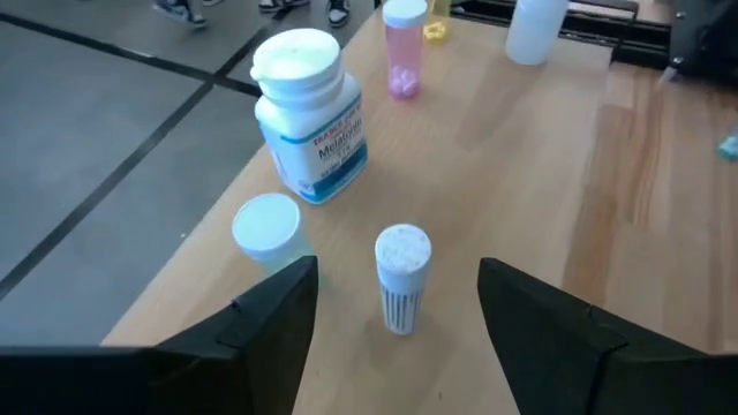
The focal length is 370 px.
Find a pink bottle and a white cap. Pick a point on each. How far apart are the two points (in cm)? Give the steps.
Pink bottle: at (404, 30), depth: about 22.8 cm
White cap: at (265, 228), depth: about 14.3 cm
Gap in the image plane: about 13.2 cm
Depth gap = 22.8 - 14.3 = 8.5 cm
Straight-line distance = sqrt(gap in the image plane^2 + depth gap^2) = sqrt(13.2^2 + 8.5^2) = 15.7 cm
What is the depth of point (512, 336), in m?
0.086
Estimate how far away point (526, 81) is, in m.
0.267
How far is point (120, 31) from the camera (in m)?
2.234
